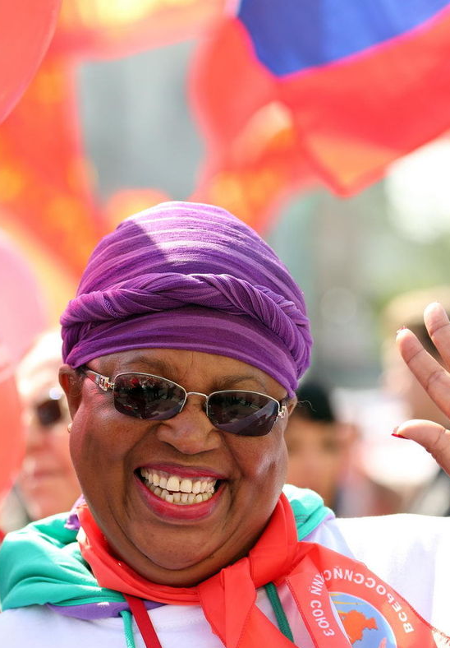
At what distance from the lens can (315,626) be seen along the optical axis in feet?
5.62

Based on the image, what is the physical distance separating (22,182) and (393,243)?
53.3 m

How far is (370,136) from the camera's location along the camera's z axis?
2850mm

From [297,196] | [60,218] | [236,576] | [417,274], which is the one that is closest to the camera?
[236,576]

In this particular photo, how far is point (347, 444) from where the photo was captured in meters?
5.07

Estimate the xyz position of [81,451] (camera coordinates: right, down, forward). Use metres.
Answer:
(-0.28, 0.25, 1.82)

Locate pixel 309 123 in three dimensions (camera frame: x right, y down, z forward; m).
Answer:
(0.26, -0.62, 2.87)

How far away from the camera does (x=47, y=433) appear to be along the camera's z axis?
3.19 meters

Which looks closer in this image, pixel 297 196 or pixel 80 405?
pixel 80 405

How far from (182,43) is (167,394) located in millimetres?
9824

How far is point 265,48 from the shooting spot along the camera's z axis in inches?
112

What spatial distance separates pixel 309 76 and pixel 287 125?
1.98 metres

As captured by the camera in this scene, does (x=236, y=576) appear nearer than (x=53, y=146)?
Yes

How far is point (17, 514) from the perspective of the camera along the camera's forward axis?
3.52 meters

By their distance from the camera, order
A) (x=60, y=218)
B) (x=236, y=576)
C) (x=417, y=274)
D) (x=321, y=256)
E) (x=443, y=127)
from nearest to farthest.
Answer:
(x=236, y=576) < (x=443, y=127) < (x=60, y=218) < (x=321, y=256) < (x=417, y=274)

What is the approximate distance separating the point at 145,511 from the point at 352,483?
3804 mm

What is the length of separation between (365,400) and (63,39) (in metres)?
12.5

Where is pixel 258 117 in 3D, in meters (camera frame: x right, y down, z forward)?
(0.17, -1.06, 4.75)

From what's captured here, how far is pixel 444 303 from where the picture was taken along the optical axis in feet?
14.2

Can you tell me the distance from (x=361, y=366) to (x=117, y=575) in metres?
31.3

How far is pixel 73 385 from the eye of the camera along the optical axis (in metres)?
1.96

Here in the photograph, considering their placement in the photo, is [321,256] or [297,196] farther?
[321,256]

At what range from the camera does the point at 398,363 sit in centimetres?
524
